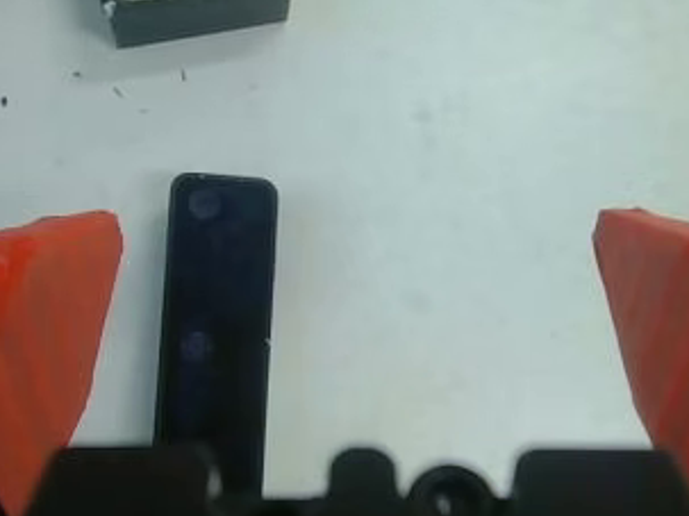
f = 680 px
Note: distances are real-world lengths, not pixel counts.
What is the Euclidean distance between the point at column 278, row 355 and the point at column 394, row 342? In the real scene, the point at column 278, row 355 and the point at column 394, row 342 are separated by 33 mm, point to point.
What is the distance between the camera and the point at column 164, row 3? The point at column 164, row 3 lies at roughly 175 mm from the camera.
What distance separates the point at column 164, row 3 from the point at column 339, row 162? The point at column 164, row 3 and the point at column 339, row 162 are 61 mm apart.
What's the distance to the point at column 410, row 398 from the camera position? The point at column 410, row 398 is at a depth of 191 mm.
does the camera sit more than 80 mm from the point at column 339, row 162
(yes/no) Yes
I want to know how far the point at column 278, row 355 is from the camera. The distance between the lens and the point at column 278, row 355 is 187 mm.
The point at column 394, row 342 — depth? Seen from the camera, the point at column 394, row 342 lies at a depth of 192 mm.
